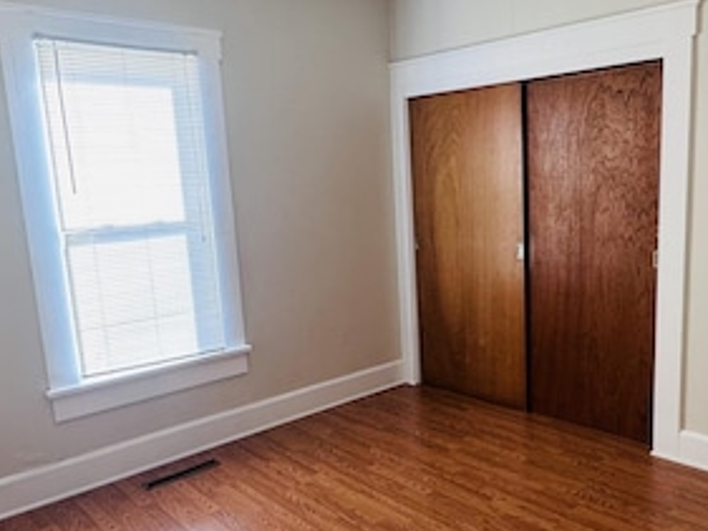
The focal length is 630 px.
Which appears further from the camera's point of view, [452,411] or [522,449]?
[452,411]

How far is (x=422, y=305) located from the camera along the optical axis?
412cm

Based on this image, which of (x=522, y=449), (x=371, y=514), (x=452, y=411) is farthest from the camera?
(x=452, y=411)

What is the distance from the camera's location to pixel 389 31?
3985 mm

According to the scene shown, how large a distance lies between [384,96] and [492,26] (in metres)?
0.88

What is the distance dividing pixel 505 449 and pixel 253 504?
1244mm

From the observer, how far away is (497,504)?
254 cm

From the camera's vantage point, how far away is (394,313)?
13.8ft

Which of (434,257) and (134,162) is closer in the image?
(134,162)

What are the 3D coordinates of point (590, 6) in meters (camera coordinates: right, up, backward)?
(1.14, 1.21, -2.87)

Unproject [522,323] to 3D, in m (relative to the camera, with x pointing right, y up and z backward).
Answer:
(0.99, -0.34, -3.47)

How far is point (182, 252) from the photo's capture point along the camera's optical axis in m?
3.29

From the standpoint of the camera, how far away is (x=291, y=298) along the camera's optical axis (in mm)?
3691

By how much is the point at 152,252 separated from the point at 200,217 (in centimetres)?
30

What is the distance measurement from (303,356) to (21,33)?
2.05 m

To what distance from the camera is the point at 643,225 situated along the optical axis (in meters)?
2.82

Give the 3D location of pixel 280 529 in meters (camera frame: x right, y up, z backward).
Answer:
(-0.27, -1.07, -2.54)

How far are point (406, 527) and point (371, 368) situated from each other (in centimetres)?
168

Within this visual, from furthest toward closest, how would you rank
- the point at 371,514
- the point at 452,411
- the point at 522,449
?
the point at 452,411 > the point at 522,449 > the point at 371,514

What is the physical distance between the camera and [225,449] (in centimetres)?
339

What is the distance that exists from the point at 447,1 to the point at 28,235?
2449 mm

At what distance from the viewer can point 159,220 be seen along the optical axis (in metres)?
3.20
